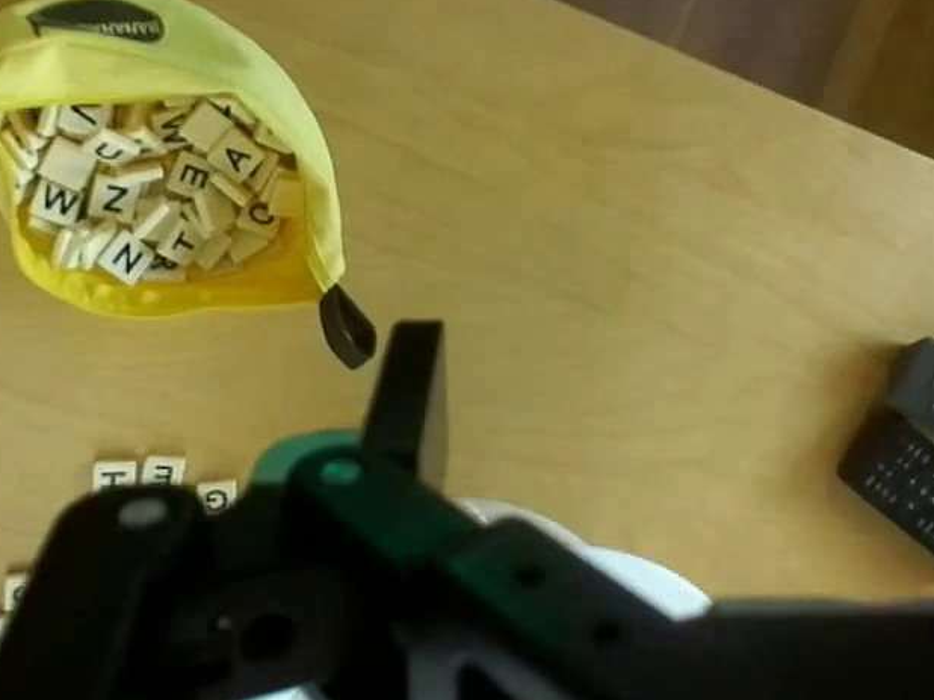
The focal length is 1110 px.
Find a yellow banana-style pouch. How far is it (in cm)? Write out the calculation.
Pixel: (215, 52)
Endpoints: (129, 316), (195, 5)
Apparent size = sqrt((195 - 129)^2 + (316 - 5)^2) = 318 px
True size: about 13.7 cm
Depth = focal length * true size / apparent size = 1110 * 13.7 / 318 = 47.8 cm
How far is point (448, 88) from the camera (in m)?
0.533
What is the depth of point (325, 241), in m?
0.478
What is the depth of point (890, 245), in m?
0.650
